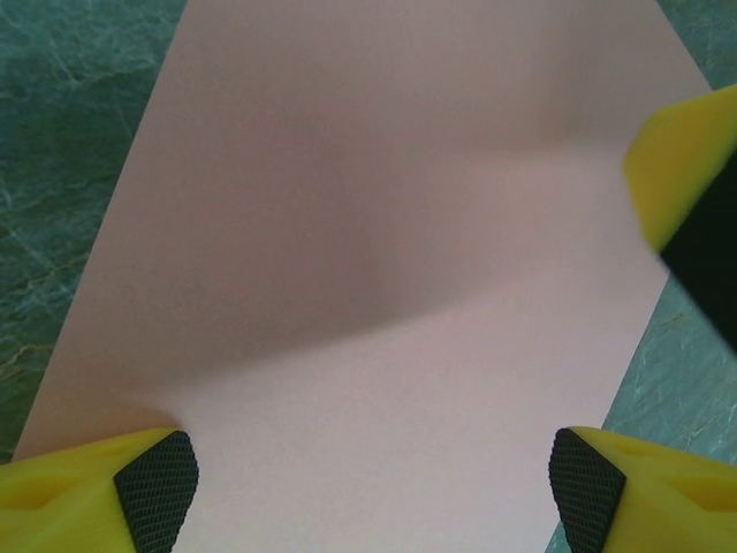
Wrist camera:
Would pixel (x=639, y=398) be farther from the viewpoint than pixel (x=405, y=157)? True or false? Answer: True.
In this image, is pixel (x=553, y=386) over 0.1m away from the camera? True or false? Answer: True.
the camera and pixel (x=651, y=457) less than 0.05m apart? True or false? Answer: False.
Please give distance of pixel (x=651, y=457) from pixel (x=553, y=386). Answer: Looks like 0.085m.
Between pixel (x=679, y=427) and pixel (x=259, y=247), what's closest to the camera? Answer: Pixel (x=259, y=247) is nearer the lens.
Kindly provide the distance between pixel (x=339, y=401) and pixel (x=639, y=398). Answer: That's roughly 0.153m.
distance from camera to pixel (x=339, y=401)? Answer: 0.109m or so.
